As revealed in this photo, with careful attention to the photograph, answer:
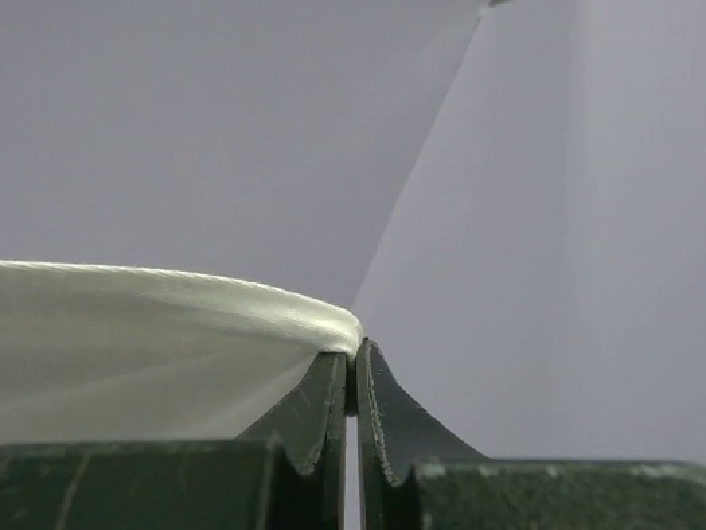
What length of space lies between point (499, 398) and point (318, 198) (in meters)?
0.30

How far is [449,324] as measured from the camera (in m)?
0.57

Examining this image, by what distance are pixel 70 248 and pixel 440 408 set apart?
1.309 ft

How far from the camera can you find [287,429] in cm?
8.5

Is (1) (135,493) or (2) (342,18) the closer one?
(1) (135,493)

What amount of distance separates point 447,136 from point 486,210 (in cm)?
12.9

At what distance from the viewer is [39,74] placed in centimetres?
43.3

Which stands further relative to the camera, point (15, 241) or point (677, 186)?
point (15, 241)

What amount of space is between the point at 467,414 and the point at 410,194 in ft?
0.95

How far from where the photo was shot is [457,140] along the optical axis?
2.088 ft

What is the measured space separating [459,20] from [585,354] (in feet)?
1.38

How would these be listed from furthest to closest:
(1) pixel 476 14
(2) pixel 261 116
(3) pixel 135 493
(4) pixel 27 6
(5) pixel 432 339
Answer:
(1) pixel 476 14
(5) pixel 432 339
(2) pixel 261 116
(4) pixel 27 6
(3) pixel 135 493

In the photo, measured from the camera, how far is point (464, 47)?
0.66 metres

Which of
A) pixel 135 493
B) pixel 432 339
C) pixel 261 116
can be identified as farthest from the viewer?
pixel 432 339

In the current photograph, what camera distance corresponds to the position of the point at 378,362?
12.7 centimetres

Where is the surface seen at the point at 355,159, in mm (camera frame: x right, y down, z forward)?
(3, -124, 631)

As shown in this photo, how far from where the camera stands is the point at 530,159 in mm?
542

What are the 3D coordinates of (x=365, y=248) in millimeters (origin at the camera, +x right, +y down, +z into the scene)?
(16, -21, 692)

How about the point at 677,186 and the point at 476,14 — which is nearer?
the point at 677,186

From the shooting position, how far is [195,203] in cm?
54.5

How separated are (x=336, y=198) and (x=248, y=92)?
16.4 cm

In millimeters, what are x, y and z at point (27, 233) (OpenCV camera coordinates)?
(-291, -28, 472)

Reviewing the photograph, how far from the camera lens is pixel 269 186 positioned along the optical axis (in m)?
0.58
